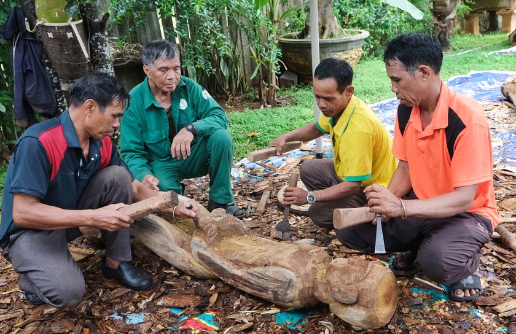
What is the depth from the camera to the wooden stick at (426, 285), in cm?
261.9
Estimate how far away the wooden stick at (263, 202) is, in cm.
399.6
